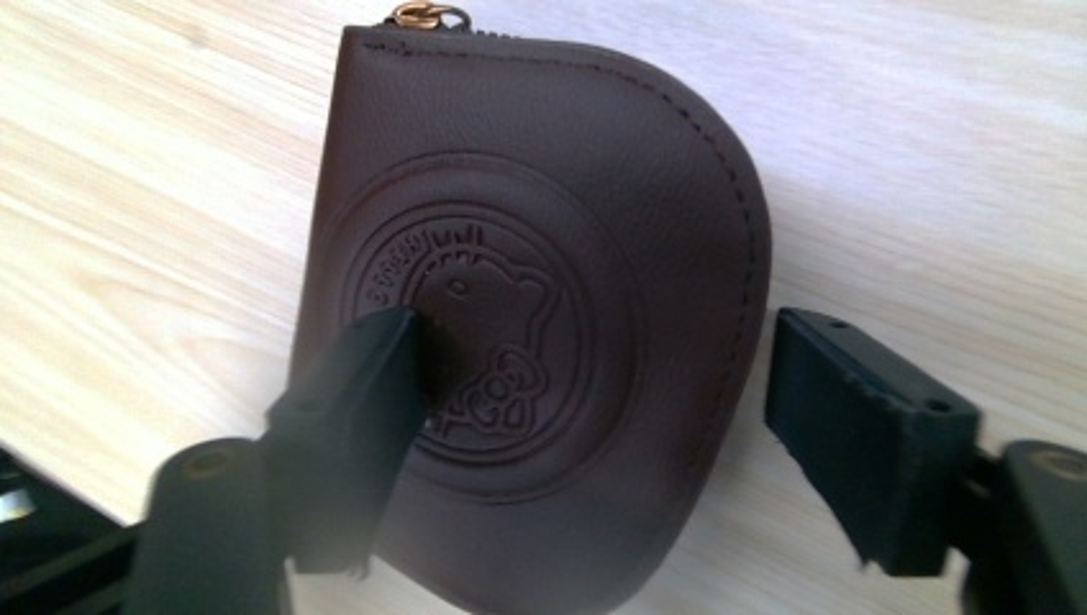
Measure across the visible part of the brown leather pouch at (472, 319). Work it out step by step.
Real span ~ 8.4 cm
Opposite edges: (304, 296), (749, 359)
Span in the image = sqrt((749 - 304)**2 + (359 - 296)**2) = 449 px
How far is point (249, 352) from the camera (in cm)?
15.1
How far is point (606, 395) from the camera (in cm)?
9.6
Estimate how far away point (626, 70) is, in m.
0.086
